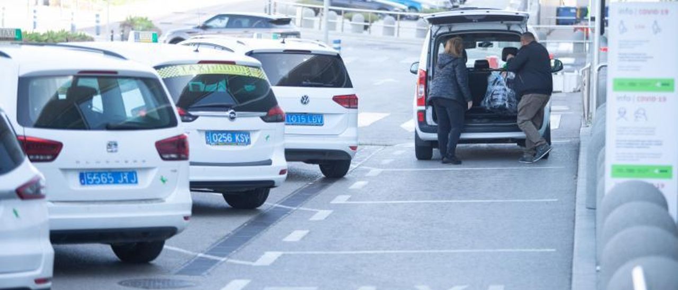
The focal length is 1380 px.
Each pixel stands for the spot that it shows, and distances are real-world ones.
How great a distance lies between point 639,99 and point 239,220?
5026 mm

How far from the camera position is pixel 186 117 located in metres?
12.9

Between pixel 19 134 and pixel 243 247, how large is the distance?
264 cm

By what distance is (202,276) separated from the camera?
10281 millimetres

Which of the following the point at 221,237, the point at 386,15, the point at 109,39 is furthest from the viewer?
the point at 386,15

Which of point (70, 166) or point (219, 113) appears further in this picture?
point (219, 113)

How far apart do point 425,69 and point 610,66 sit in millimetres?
8589

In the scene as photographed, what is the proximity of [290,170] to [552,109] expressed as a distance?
11.7 m

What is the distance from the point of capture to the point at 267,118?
1321 centimetres

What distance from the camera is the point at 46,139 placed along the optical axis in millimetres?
9672

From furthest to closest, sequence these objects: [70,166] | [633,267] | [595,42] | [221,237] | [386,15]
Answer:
[386,15] → [595,42] → [221,237] → [70,166] → [633,267]

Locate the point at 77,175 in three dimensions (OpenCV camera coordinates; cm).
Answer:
(-185, 22, 980)

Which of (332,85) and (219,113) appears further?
(332,85)

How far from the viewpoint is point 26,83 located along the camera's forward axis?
966 cm

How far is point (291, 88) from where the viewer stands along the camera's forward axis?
51.9 feet

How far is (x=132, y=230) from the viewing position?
991 cm

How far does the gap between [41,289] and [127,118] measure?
2554 millimetres

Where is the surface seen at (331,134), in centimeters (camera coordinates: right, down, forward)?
(-8, -12, 1597)

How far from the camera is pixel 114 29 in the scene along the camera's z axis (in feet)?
167

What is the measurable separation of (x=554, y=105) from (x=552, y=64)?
8695 millimetres

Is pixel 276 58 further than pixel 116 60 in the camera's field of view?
Yes

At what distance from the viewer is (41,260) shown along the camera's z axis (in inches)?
304

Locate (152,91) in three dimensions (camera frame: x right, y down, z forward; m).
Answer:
(-1.40, -0.40, 10.41)
